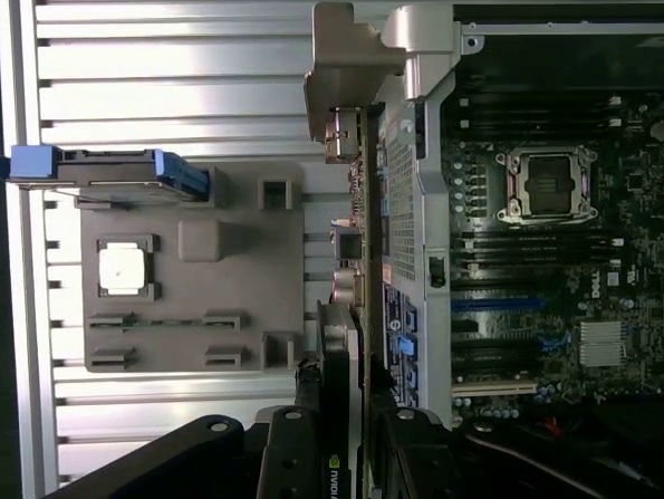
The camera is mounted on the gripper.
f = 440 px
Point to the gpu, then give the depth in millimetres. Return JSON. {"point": [338, 423], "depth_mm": 133}
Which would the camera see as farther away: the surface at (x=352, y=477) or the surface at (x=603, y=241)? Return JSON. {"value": "surface at (x=603, y=241)"}
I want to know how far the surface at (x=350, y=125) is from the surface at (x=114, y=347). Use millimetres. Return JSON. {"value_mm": 388}
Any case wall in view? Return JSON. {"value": true}
